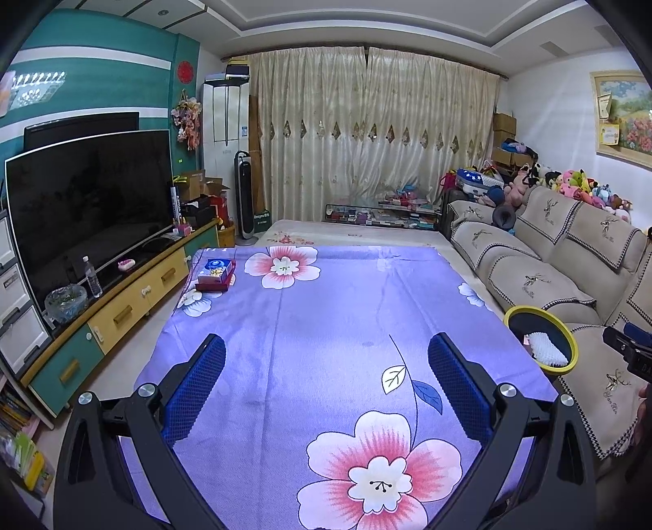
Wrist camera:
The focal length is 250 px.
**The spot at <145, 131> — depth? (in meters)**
Somewhere near 1.29 meters.

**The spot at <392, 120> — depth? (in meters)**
Somewhere near 2.41 meters.

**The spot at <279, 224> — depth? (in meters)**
Somewhere near 2.61 meters.

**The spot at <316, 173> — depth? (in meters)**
Somewhere near 2.77 meters.

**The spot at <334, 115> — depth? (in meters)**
Somewhere near 2.47 meters.

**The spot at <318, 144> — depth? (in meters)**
Somewhere near 2.62 meters.

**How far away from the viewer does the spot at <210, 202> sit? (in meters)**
2.15 meters, roughly.

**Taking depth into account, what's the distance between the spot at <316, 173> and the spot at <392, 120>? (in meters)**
Straight line: 1.10 meters.

